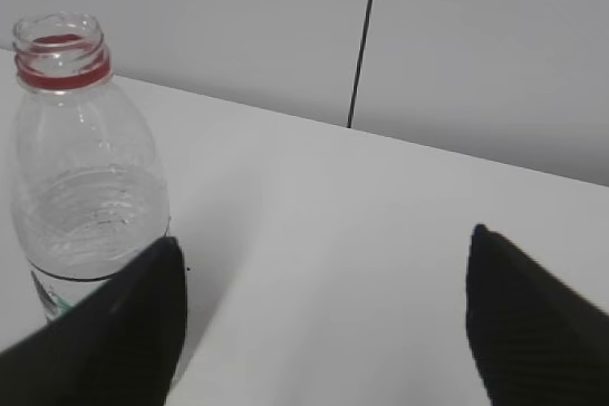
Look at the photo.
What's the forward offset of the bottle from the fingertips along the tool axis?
3.7 inches
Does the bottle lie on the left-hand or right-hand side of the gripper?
left
